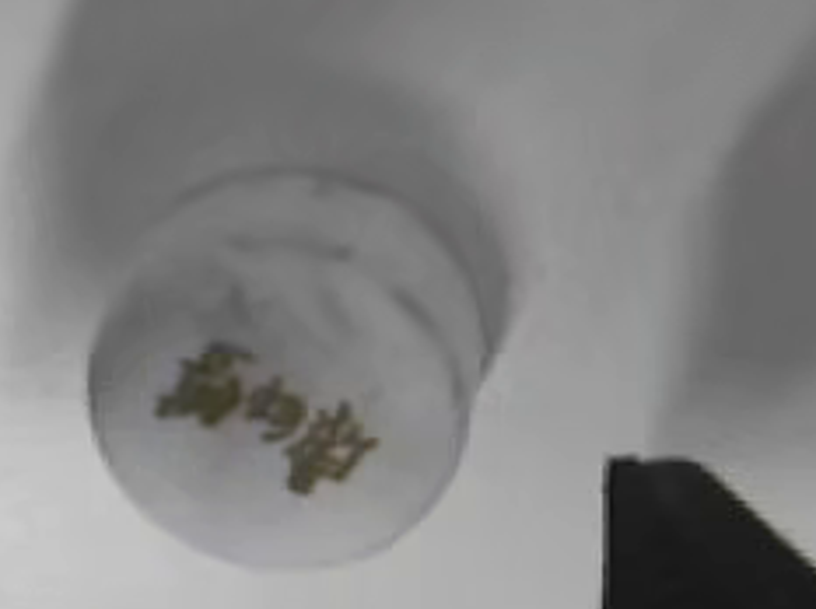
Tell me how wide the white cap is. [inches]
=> 1.1
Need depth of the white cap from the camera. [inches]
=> 4.9
